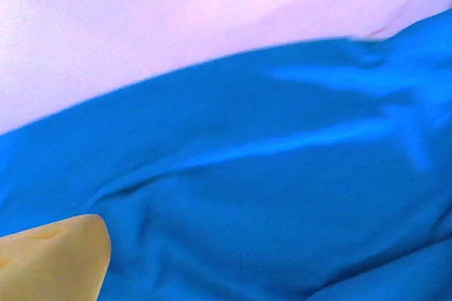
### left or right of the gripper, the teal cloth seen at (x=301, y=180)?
Right.

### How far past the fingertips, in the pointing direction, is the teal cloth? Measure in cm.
11.2 cm.

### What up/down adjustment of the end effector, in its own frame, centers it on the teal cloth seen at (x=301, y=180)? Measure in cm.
Down by 7.3 cm.

